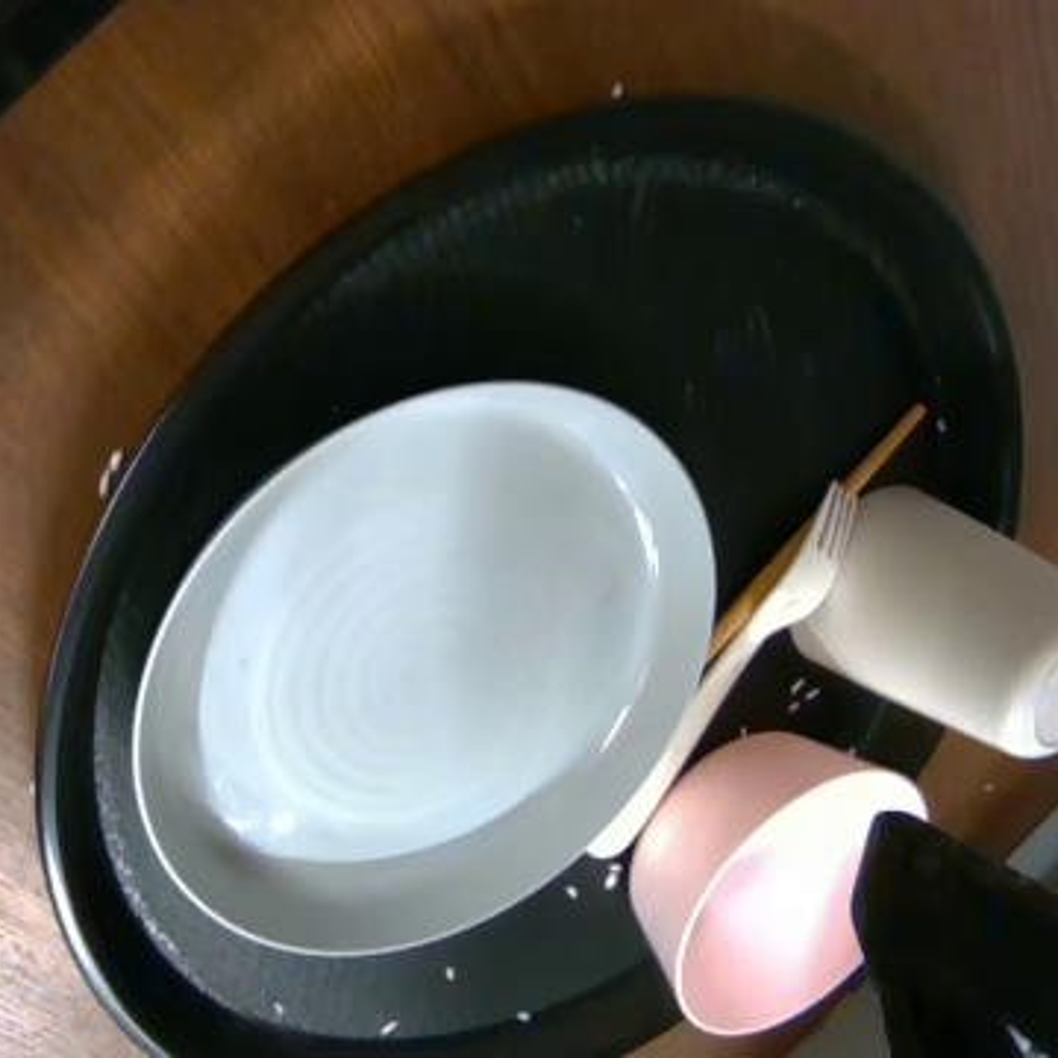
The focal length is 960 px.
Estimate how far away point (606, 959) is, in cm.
38.9
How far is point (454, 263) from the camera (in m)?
0.245
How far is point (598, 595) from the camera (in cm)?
30.8
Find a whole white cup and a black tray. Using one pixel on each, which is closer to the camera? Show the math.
Whole white cup: pixel (959, 621), depth: about 30.9 cm
Black tray: pixel (677, 254), depth: about 27.4 cm
Compare the depths: 27.4 < 30.9
Closer to the camera: black tray
